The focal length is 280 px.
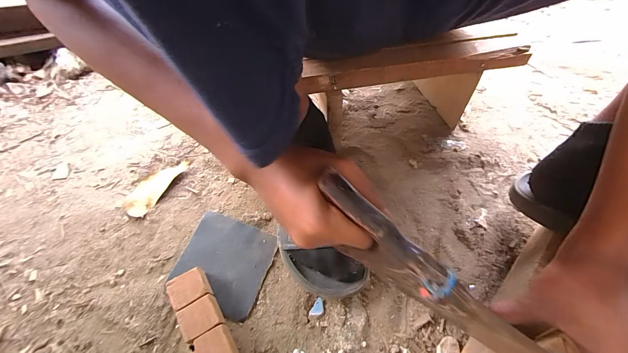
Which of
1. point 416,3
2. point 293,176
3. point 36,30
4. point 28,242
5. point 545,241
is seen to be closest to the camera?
point 293,176

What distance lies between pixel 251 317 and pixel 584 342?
1.018 ft

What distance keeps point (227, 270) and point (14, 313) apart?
0.25 meters

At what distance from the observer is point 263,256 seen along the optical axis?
1.208ft

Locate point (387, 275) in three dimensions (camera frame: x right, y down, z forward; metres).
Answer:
(0.061, 0.083, 0.235)

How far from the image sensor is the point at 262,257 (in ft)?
1.20

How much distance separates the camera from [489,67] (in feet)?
1.33

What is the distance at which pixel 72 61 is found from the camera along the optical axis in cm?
56.9

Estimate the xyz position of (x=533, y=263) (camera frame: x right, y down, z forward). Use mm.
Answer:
(246, 98, 317)

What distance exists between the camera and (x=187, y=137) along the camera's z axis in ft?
1.53

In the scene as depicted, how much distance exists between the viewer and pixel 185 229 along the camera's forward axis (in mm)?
385

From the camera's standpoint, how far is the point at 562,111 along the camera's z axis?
539 millimetres

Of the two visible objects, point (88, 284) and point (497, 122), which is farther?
point (497, 122)

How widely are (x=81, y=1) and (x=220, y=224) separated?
0.27m

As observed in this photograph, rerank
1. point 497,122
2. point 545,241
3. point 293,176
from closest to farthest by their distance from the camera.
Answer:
point 293,176 → point 545,241 → point 497,122

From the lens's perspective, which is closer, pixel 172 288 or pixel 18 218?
pixel 172 288

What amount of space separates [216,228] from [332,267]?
6.66 inches

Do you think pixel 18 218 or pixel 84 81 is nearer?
pixel 18 218

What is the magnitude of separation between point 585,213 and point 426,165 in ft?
0.71

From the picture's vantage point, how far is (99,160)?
449 mm

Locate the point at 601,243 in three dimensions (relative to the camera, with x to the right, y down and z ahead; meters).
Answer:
(0.229, 0.054, 0.226)

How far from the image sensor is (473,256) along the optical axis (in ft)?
1.20

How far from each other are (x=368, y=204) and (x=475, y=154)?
13.46 inches
